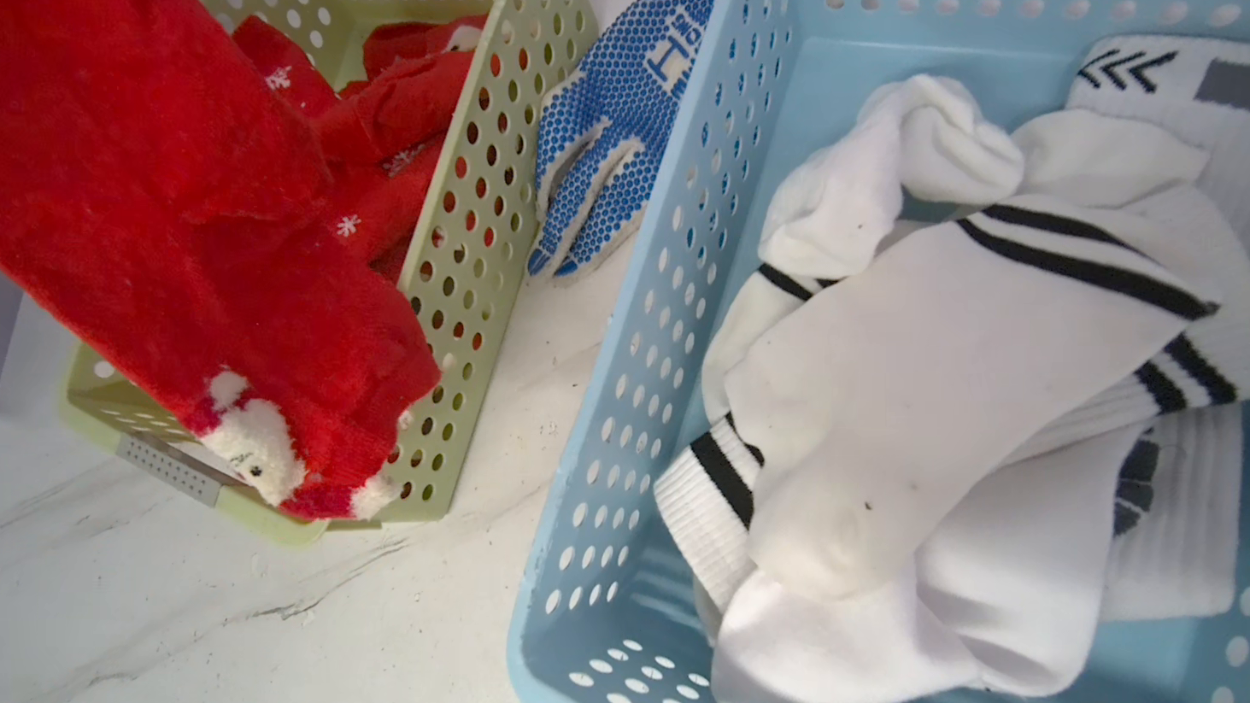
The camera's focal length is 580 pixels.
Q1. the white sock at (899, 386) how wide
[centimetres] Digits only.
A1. 7

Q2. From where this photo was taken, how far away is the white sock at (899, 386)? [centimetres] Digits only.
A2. 17

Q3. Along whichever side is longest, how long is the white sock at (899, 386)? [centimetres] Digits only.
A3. 16

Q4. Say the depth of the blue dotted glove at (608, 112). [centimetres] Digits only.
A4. 30

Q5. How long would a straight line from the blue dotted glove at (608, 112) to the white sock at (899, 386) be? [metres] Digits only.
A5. 0.21

